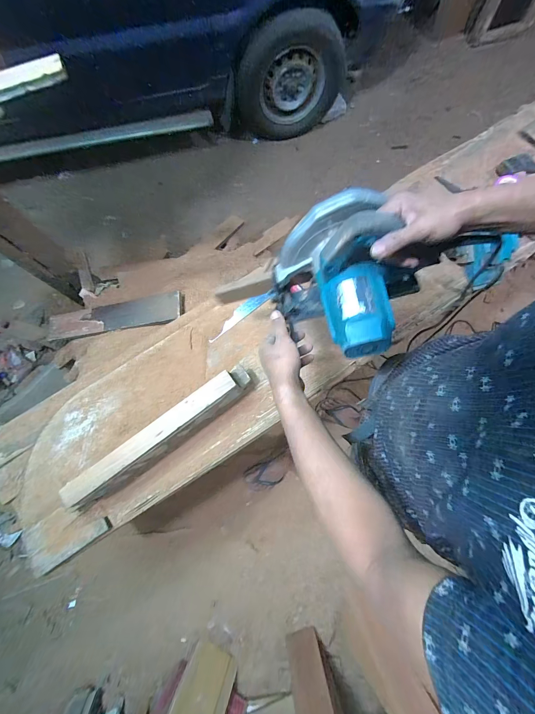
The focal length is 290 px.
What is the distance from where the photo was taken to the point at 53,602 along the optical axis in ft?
4.194

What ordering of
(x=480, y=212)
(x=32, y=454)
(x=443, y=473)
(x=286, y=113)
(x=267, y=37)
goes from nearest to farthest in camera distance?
1. (x=443, y=473)
2. (x=480, y=212)
3. (x=32, y=454)
4. (x=267, y=37)
5. (x=286, y=113)

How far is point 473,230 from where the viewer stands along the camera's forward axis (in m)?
0.381

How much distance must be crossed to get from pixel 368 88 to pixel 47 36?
1.927 meters

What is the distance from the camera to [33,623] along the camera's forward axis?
1.273 metres

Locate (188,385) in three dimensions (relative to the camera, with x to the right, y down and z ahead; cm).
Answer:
(-22.5, 8.2, 82.9)

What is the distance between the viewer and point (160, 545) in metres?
1.350

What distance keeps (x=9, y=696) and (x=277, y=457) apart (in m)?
1.435

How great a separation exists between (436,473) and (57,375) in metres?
1.397

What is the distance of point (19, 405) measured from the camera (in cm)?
125.0

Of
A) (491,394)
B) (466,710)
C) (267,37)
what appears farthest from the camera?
(267,37)

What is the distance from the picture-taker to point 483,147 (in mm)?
893

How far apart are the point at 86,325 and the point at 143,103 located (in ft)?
4.872

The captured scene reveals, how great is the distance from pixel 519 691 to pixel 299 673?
142.5 cm

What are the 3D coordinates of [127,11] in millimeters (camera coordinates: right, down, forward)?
(-592, -1457, 1223)

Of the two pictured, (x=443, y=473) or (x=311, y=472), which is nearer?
(x=443, y=473)

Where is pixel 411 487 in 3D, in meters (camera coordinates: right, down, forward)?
(0.184, 0.167, 0.372)

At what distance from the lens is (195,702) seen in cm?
111.3

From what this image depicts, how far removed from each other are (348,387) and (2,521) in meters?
1.657

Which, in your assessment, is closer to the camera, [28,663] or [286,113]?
[28,663]

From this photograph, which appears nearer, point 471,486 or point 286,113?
point 471,486

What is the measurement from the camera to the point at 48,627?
1263mm

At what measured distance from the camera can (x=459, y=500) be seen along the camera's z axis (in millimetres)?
238
